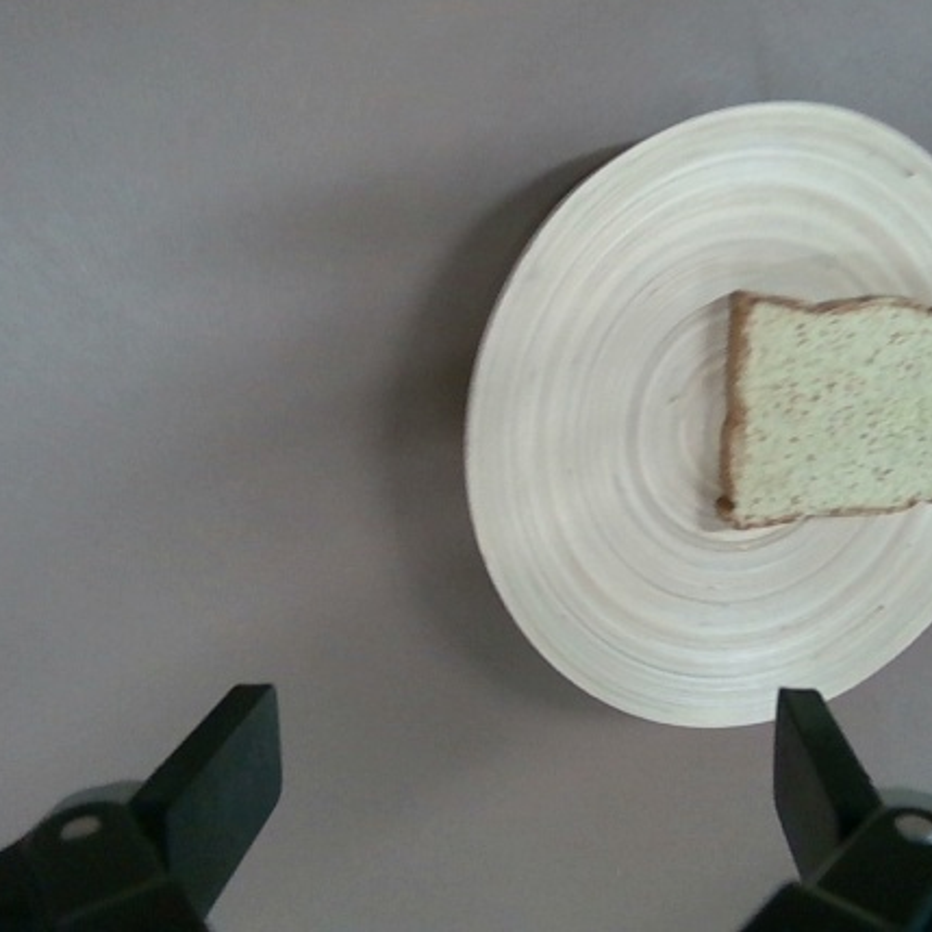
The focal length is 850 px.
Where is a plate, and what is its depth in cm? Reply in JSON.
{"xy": [683, 615], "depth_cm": 42.7}
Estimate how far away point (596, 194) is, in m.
0.353
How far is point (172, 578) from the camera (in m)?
0.368
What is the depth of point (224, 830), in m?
0.129
